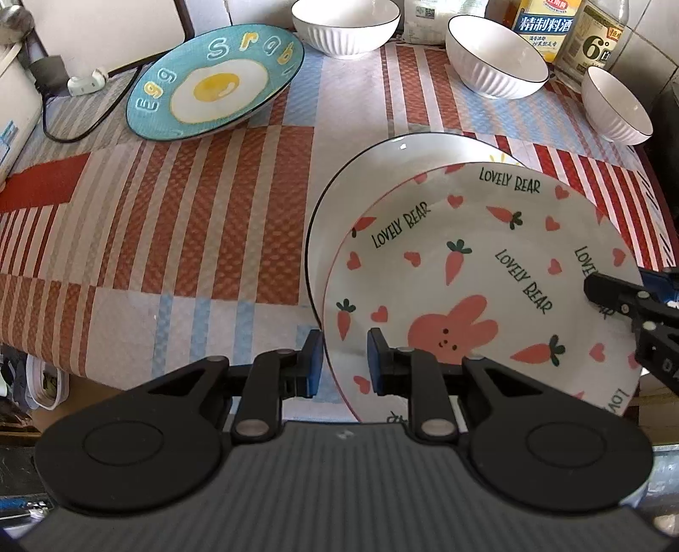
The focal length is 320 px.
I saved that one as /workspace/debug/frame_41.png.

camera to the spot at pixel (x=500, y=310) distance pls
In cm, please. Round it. 17cm
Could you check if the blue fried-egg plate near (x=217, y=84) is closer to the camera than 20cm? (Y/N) N
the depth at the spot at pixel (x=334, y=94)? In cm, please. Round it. 28cm
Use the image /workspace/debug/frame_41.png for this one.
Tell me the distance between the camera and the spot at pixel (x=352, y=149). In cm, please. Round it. 26cm
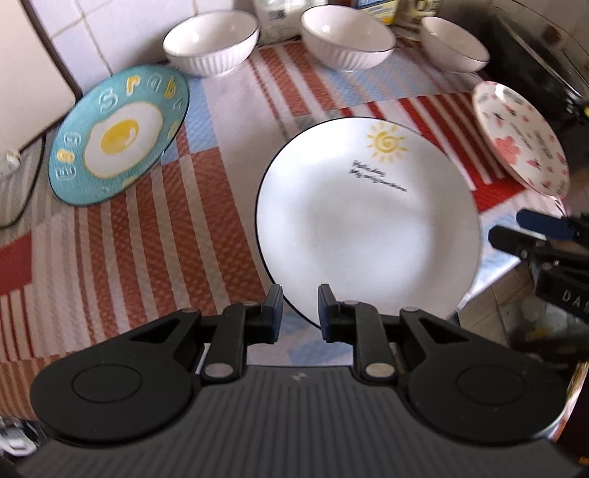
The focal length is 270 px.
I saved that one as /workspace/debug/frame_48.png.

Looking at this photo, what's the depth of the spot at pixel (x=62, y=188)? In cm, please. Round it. 22cm
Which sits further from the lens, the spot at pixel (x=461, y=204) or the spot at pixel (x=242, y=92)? the spot at pixel (x=242, y=92)
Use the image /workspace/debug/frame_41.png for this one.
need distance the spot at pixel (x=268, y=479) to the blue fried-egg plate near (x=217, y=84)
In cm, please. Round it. 35cm
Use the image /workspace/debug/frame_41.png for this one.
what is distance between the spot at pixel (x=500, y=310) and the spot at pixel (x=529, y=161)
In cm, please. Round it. 17cm
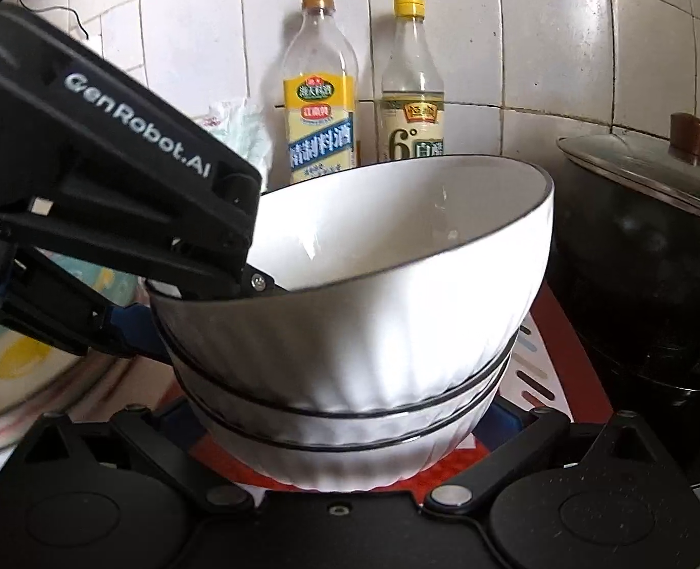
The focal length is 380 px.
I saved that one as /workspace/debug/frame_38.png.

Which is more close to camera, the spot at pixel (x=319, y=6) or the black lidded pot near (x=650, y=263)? the black lidded pot near (x=650, y=263)
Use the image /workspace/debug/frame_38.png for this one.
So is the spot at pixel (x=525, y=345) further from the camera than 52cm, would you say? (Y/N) N
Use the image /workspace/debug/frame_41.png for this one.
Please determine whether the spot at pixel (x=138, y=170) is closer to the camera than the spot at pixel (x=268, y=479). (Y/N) N
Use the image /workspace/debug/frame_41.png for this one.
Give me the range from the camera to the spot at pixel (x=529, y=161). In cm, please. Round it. 26cm
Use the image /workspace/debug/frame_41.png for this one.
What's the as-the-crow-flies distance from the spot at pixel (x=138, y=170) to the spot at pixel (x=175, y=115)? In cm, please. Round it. 7cm
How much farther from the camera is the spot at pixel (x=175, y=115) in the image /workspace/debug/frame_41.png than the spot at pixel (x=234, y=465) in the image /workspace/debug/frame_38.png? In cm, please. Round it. 12cm
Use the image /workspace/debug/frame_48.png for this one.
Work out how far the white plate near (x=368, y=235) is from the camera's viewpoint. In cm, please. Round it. 24cm
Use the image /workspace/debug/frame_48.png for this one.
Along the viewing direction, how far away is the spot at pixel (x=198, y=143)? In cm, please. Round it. 27cm
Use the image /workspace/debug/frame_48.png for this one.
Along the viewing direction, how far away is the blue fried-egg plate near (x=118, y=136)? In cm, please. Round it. 26cm
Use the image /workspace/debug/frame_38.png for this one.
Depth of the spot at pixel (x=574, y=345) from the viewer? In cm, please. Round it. 22cm
